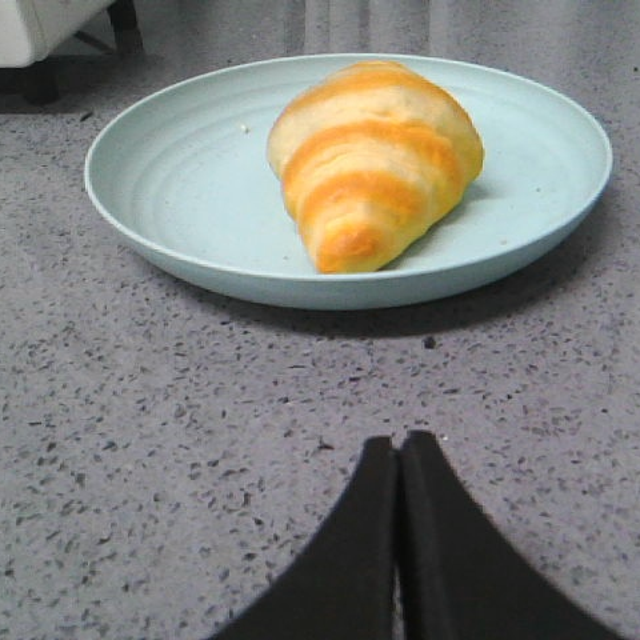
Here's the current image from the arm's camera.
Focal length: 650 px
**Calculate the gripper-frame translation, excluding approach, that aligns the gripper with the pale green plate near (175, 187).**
Left by 9.5 cm and up by 2.0 cm

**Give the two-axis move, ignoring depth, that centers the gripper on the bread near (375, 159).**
Left by 0.9 cm and up by 3.9 cm

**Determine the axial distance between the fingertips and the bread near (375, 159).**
13.2 cm

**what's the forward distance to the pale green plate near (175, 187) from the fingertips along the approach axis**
18.1 cm

